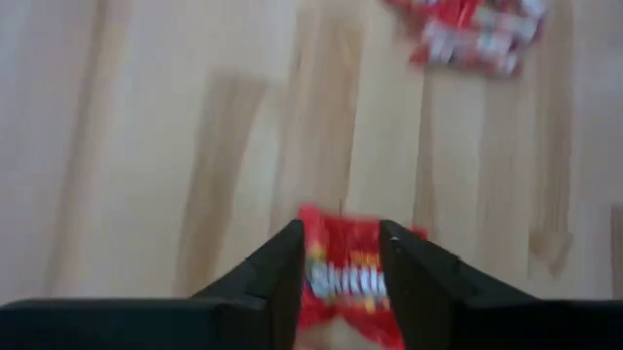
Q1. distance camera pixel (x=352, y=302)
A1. approx. 16.7 centimetres

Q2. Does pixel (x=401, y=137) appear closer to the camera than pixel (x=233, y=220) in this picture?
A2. no

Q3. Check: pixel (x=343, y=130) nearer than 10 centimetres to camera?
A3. no

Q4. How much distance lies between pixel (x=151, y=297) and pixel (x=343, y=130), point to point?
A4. approx. 13.5 centimetres

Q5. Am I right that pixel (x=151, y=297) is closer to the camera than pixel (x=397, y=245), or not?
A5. no

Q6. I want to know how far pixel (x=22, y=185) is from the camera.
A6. approx. 14.6 centimetres

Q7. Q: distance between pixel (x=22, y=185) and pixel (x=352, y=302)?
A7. approx. 17.1 centimetres

